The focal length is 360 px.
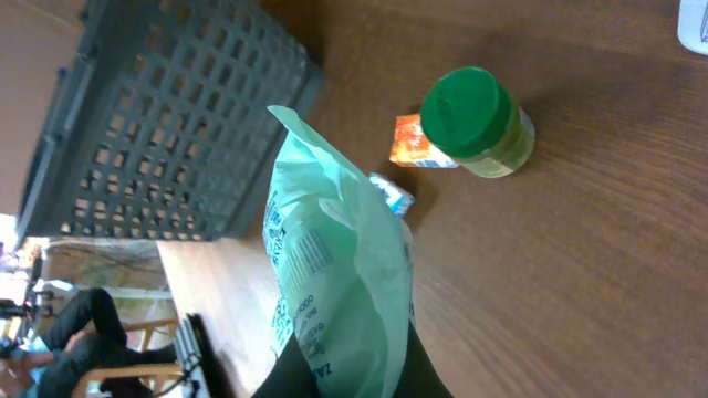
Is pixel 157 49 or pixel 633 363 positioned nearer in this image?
pixel 633 363

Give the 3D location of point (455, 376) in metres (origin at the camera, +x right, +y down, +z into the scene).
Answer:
(0.090, 0.154, 0.308)

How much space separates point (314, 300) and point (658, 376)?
0.26 metres

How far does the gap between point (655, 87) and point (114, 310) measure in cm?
201.4

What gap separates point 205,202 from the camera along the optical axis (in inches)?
20.88

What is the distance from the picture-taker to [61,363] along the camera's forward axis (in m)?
1.46

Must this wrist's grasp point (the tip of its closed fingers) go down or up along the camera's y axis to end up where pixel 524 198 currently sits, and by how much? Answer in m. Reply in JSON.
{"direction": "up", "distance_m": 0.034}

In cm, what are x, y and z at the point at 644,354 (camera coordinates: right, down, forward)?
(18.9, 10.1, 22.8)

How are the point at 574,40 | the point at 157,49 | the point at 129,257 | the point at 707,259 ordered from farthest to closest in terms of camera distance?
the point at 129,257, the point at 157,49, the point at 574,40, the point at 707,259

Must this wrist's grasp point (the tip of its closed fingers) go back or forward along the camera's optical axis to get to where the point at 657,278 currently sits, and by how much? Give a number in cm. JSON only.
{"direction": "forward", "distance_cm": 13.8}

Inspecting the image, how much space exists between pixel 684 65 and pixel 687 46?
0.01 metres

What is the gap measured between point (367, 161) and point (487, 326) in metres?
0.23

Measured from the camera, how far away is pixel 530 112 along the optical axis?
31.9 cm

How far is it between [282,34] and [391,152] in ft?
0.74

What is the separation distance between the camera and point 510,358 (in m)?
0.28

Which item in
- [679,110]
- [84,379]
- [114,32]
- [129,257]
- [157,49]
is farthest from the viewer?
[129,257]

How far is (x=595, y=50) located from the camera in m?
0.29

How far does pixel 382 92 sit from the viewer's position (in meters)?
0.46

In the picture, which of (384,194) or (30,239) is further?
(30,239)

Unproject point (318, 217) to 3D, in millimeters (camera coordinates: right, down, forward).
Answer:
(-7, 4, 82)

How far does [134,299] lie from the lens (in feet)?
7.23

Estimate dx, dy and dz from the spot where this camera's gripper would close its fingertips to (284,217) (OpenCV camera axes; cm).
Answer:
(-1.6, -3.0, -0.8)

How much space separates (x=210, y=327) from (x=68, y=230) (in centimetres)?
27.6

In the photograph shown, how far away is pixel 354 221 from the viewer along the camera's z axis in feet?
0.26

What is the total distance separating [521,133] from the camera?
27.7 centimetres

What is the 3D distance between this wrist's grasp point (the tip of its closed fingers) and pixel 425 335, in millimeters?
268

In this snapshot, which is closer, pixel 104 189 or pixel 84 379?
pixel 104 189
